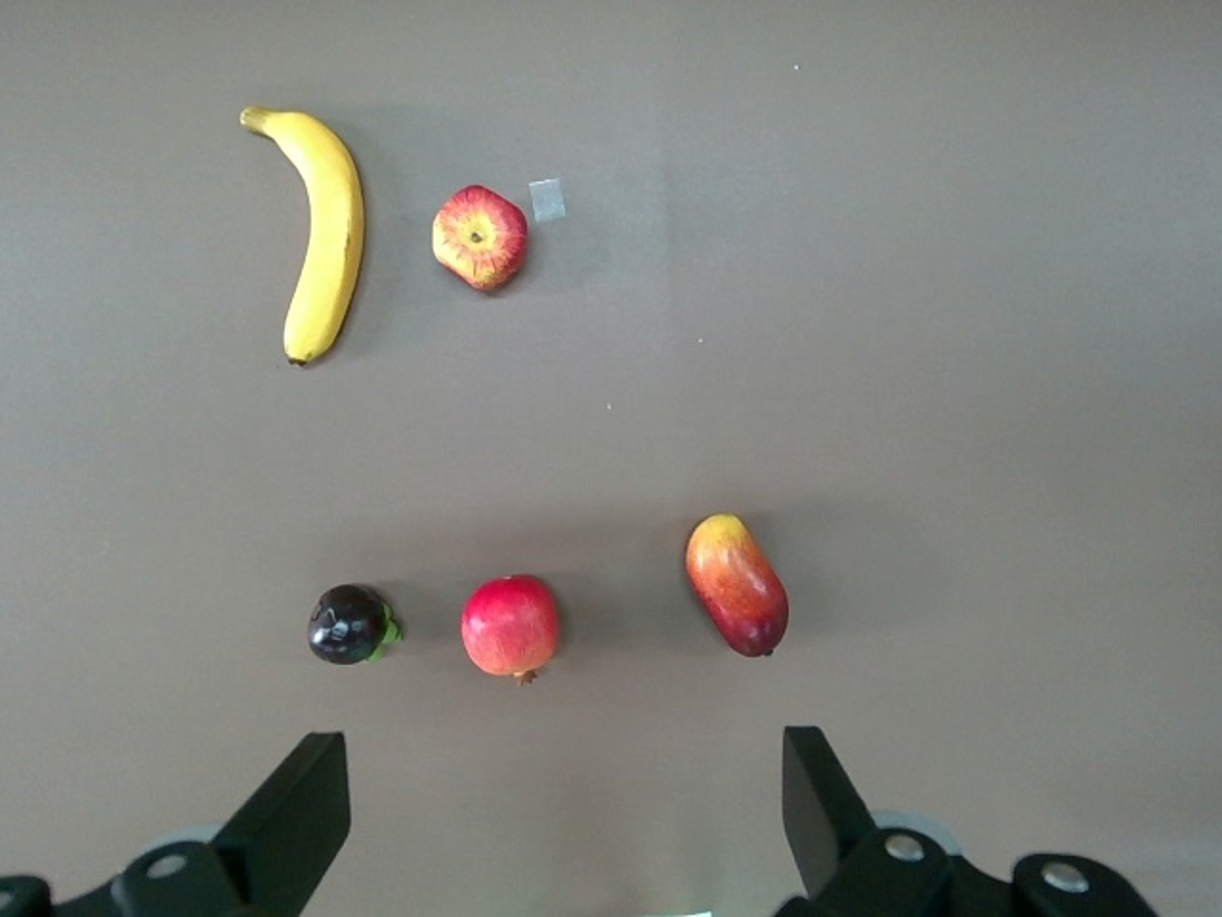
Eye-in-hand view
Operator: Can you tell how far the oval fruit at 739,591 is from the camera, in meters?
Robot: 0.573
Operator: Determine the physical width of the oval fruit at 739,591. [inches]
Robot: 2.3
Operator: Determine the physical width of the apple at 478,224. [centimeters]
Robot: 6.6
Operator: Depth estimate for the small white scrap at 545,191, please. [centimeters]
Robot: 57.2
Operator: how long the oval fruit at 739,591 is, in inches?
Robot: 4.5
